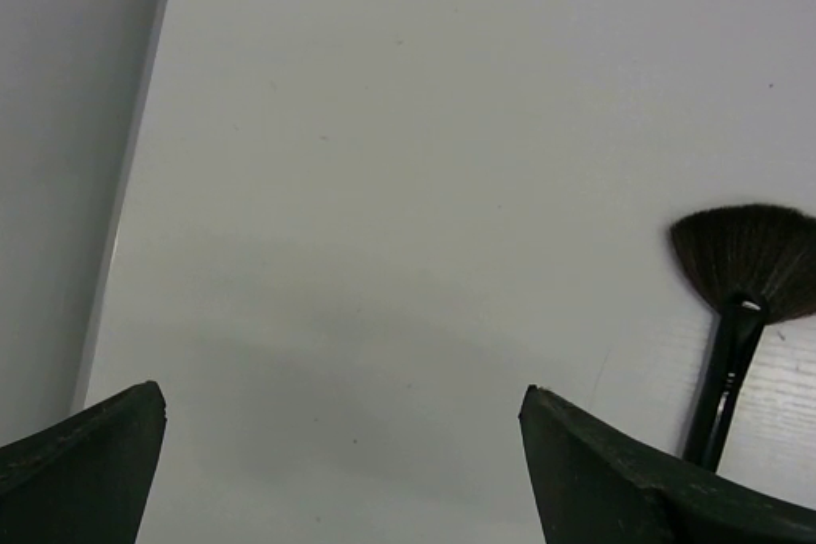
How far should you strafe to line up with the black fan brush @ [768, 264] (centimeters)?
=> right by 17.6 centimeters
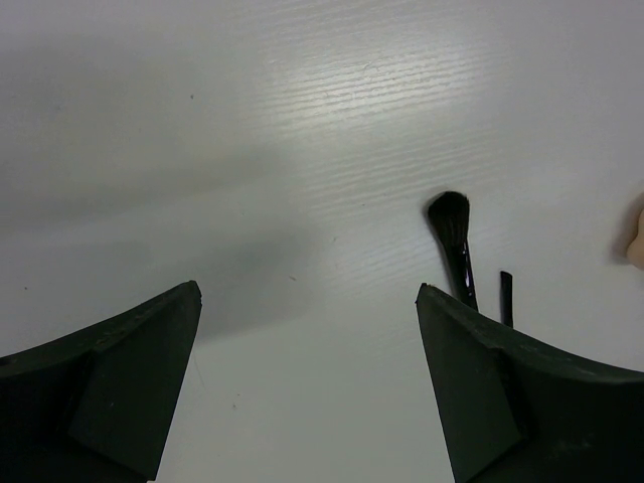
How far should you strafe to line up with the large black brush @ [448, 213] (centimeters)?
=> right by 7.9 centimeters
